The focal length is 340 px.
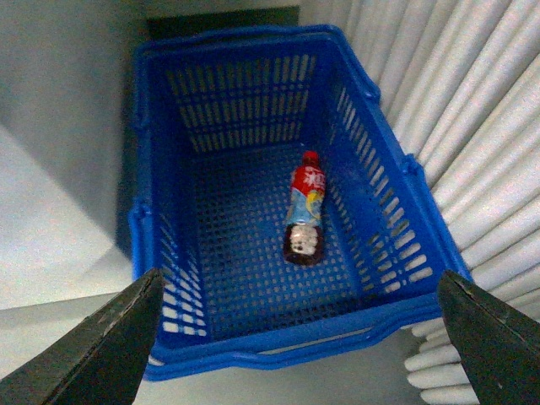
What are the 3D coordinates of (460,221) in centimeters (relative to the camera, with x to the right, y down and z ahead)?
(20.5, 1.6, 36.0)

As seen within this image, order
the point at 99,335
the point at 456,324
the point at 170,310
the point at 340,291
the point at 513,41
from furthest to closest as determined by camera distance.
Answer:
the point at 340,291 → the point at 170,310 → the point at 513,41 → the point at 456,324 → the point at 99,335

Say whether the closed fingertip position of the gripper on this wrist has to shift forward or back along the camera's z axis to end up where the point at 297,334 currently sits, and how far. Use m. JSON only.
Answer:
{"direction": "forward", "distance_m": 0.217}

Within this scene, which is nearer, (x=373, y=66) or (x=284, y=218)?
(x=373, y=66)

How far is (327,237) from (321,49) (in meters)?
0.332

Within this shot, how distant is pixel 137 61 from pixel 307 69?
0.275m

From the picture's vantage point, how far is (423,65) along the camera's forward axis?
0.383 metres

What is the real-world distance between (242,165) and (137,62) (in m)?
0.294

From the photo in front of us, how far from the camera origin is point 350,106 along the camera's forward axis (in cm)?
51.1

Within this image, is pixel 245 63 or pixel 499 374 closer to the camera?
pixel 499 374

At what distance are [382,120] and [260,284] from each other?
0.341m

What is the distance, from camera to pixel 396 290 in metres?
0.479

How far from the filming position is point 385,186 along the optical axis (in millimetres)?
448

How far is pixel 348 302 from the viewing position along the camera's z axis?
1.916ft

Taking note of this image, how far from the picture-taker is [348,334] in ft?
1.080

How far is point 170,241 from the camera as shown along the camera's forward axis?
1.460 feet

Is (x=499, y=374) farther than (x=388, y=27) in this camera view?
No

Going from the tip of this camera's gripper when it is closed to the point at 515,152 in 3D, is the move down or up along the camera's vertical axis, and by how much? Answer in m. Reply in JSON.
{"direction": "up", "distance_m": 0.069}

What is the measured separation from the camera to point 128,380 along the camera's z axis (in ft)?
0.269

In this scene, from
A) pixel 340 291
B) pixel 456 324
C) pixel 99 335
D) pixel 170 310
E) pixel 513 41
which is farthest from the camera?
pixel 340 291

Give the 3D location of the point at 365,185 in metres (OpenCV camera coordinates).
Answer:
(0.145, -0.032, 0.510)

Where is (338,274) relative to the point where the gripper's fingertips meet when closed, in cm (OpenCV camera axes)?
(11.6, 10.1, 50.8)

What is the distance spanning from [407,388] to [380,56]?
1.740 ft

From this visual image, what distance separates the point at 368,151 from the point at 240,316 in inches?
13.36

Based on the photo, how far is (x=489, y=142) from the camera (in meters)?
0.311

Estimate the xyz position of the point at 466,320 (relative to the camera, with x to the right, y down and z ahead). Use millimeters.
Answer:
(51, 30, 87)

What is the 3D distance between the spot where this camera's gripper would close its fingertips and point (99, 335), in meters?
0.053
